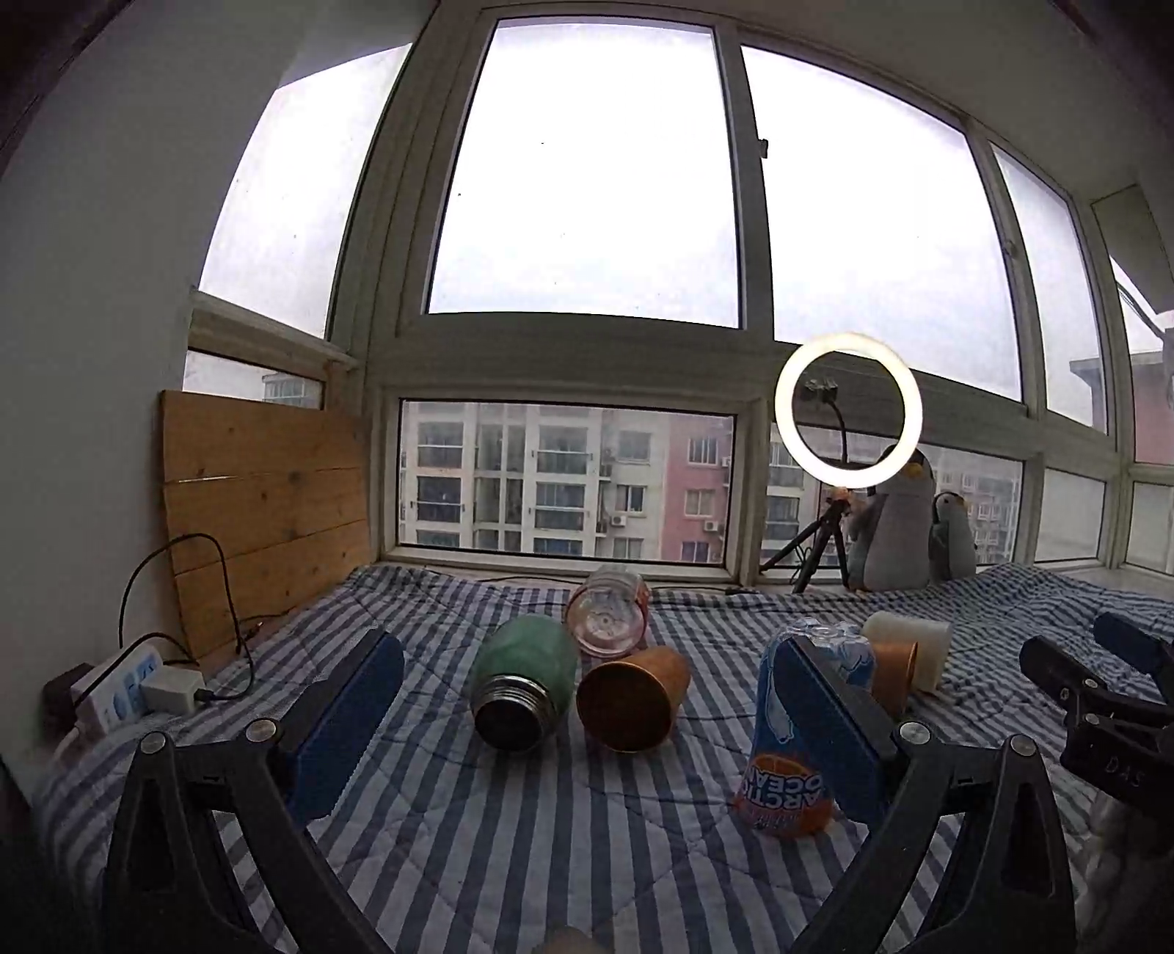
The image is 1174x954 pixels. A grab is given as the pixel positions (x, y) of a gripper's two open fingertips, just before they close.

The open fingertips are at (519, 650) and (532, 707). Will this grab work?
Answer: No

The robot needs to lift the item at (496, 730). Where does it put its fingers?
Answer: [[464, 677], [582, 672]]

